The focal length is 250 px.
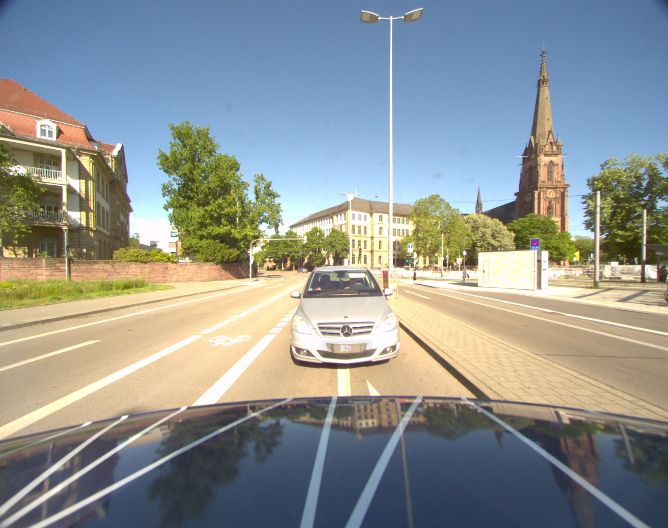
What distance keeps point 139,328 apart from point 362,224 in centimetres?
7478

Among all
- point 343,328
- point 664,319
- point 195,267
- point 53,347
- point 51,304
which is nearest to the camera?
point 343,328

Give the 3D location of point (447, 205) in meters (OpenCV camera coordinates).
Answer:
(29.03, -14.85, 64.02)

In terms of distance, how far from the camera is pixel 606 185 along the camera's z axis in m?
42.6

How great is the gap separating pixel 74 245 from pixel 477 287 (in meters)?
42.9

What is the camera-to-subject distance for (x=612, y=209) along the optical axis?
41.2 m

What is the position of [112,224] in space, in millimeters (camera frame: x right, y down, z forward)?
(-34849, -6239, 39867)

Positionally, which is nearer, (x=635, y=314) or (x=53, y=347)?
(x=53, y=347)

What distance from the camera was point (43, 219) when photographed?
2811 centimetres

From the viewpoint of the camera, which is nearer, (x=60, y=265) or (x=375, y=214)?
(x=60, y=265)

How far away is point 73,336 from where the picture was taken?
6.91 m

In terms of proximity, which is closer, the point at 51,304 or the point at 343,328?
the point at 343,328

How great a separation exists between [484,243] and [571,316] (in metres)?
62.9

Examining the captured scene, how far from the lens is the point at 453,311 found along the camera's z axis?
9.40 metres

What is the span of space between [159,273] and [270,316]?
22124 millimetres

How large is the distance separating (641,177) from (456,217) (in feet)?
96.7

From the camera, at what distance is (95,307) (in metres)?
11.1

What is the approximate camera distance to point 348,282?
523cm

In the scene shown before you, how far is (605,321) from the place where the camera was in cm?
795

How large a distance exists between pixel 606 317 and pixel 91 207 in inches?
1765

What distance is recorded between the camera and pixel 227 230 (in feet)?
99.6

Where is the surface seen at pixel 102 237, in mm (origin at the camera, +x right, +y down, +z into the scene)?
(-31065, -3458, 34040)

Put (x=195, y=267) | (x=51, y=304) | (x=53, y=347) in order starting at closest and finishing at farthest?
(x=53, y=347)
(x=51, y=304)
(x=195, y=267)
